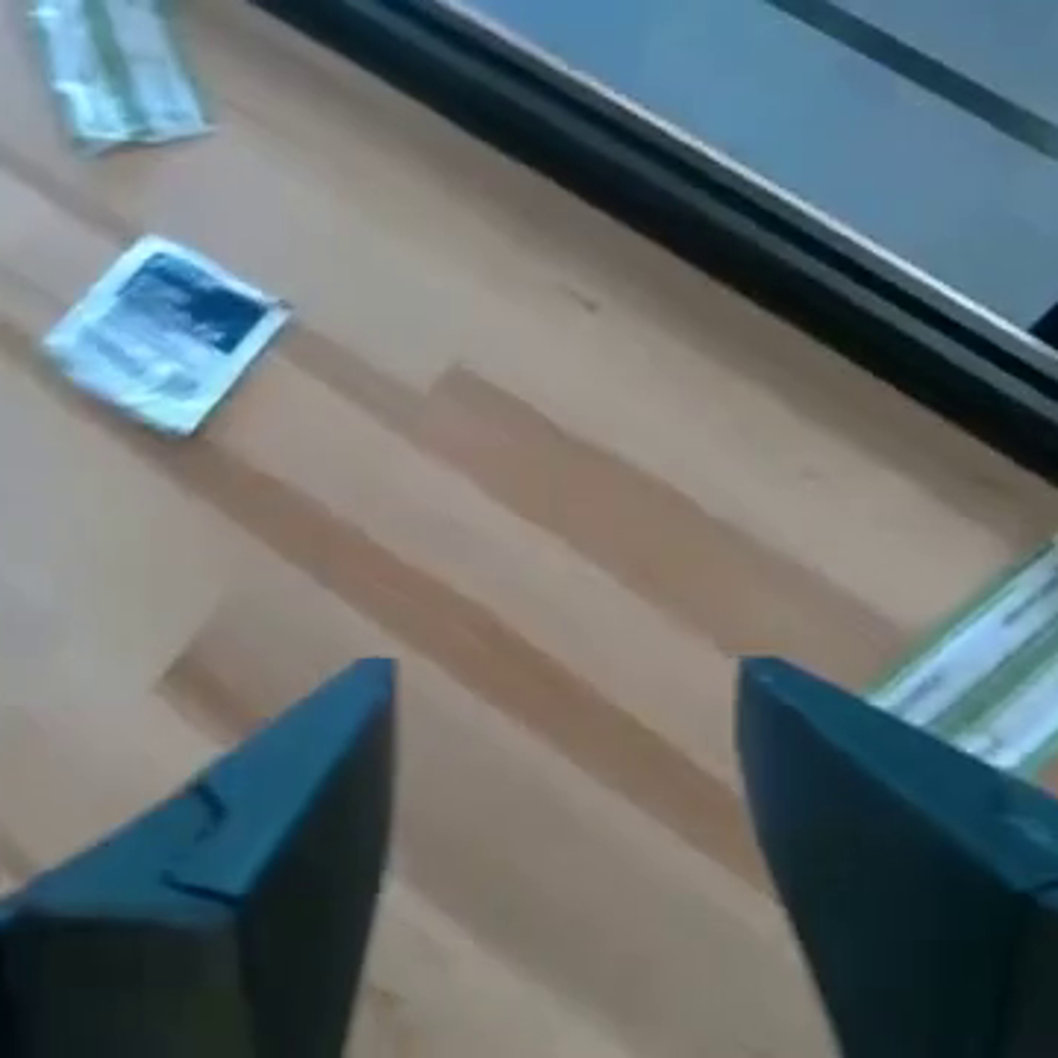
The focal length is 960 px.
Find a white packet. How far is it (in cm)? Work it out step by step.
Location: (166, 324)
Endpoints: (105, 402), (219, 267)
Apparent span = sqrt((219 - 105)**2 + (402 - 267)**2) = 177 px
Physical span ~ 4.9 cm
Depth = focal length * physical span / apparent span = 960 * 4.9 / 177 = 26.6 cm
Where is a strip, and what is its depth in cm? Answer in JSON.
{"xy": [1012, 642], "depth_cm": 24.9}
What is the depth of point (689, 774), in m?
0.23
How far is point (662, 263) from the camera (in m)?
0.28
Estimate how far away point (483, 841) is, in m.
0.22
